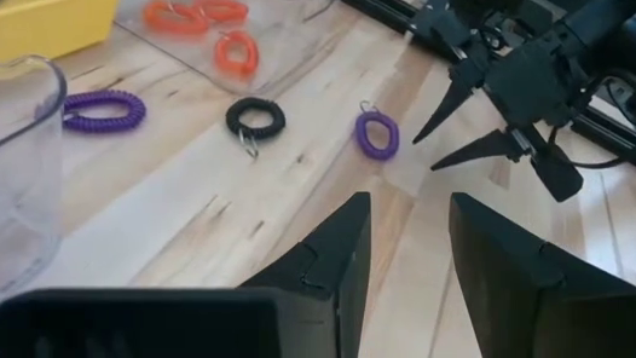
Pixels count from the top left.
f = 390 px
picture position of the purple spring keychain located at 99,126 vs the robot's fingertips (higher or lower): Higher
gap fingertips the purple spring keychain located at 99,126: 10.5 inches
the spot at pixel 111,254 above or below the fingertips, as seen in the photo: Below
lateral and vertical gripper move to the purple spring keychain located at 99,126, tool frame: 8.2 inches left; 1.0 inches down
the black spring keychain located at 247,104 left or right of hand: Left
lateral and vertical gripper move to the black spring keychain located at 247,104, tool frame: 5.0 inches left; 1.2 inches down
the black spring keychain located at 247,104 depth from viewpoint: 13.6 inches
